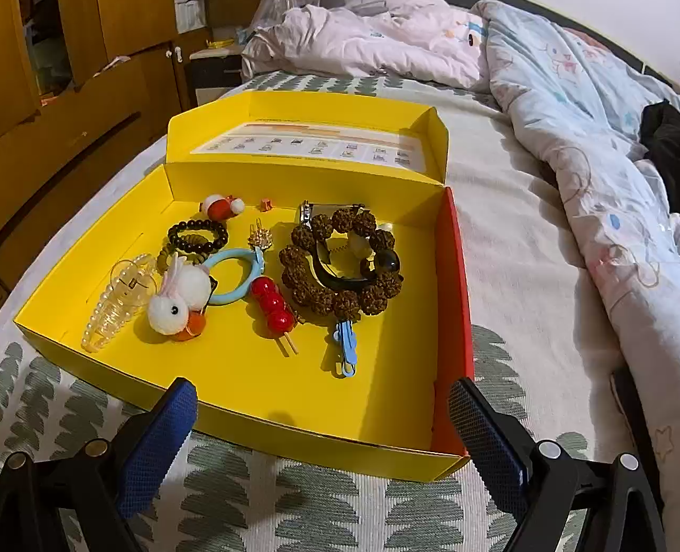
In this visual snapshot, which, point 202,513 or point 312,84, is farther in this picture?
point 312,84

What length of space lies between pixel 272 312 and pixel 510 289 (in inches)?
8.53

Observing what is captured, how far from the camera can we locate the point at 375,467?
0.148 metres

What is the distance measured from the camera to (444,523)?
0.469 ft

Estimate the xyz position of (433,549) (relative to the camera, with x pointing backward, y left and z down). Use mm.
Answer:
(-133, -57, 155)

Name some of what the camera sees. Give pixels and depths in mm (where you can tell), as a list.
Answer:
- blue clip (346,349): 204 mm
- black bead bracelet (198,234)
- leaf-patterned sheet (328,544): 138 mm
- open yellow box (243,375): 202 mm
- red bead hairpin (272,307): 226 mm
- blue ring (232,297)

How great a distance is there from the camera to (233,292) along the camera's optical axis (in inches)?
9.47

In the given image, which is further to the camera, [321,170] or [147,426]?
[321,170]

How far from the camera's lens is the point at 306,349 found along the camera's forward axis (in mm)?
218

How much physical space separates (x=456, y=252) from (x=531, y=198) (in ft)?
0.835

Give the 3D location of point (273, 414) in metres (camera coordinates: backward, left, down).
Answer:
(-0.183, 0.040, 0.084)

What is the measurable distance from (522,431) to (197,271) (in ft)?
0.689

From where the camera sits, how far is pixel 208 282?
0.219m

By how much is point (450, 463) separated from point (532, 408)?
115 mm

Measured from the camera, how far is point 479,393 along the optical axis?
0.096 metres

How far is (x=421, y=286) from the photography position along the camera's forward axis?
269 mm

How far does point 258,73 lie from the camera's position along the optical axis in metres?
0.852

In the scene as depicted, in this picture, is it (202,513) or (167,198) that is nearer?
(202,513)
